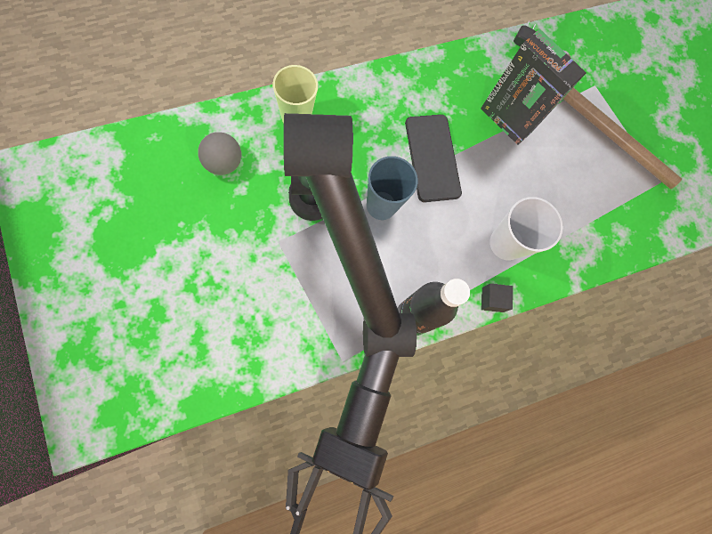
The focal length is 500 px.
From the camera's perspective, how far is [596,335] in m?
1.650

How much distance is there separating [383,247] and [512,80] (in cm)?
33.2

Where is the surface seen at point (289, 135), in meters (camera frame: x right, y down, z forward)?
(-0.058, -0.115, 0.437)

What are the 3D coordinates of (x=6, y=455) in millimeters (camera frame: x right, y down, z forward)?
(-425, 229, 606)

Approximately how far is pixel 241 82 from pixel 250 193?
3.513 feet

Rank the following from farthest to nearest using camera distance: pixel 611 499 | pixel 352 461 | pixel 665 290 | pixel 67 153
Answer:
1. pixel 665 290
2. pixel 67 153
3. pixel 611 499
4. pixel 352 461

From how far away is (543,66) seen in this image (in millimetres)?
718

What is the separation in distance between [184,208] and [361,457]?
1.542 ft

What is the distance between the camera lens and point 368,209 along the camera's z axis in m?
0.809

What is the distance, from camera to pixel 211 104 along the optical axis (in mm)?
842

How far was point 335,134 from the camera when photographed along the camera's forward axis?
442 millimetres

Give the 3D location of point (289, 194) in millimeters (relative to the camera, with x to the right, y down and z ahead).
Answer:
(-105, -114, 786)

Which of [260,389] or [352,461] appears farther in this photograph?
[260,389]

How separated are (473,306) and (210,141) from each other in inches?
19.19

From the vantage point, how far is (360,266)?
0.541 metres

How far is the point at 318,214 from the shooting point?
0.784 metres

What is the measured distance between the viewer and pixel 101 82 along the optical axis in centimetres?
167.1

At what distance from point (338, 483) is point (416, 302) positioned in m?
0.950

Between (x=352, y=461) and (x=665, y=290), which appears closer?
(x=352, y=461)

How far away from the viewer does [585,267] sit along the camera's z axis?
84.5 cm

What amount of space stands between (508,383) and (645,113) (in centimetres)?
93.0

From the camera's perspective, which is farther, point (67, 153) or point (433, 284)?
point (67, 153)

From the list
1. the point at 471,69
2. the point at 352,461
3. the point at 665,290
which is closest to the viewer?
the point at 352,461
